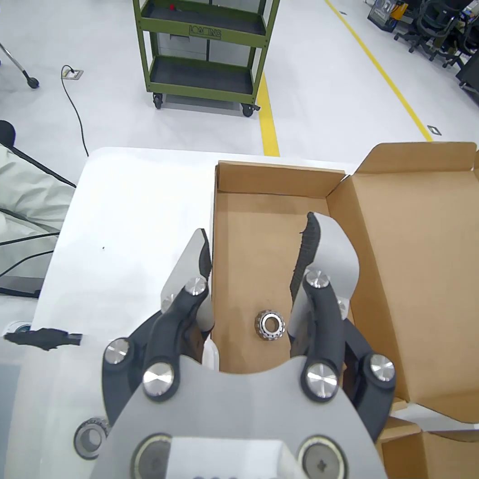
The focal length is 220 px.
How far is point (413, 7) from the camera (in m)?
2.475
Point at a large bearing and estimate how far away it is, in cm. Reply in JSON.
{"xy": [266, 318], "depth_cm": 27.9}
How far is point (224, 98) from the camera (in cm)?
129.0
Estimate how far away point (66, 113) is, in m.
1.183
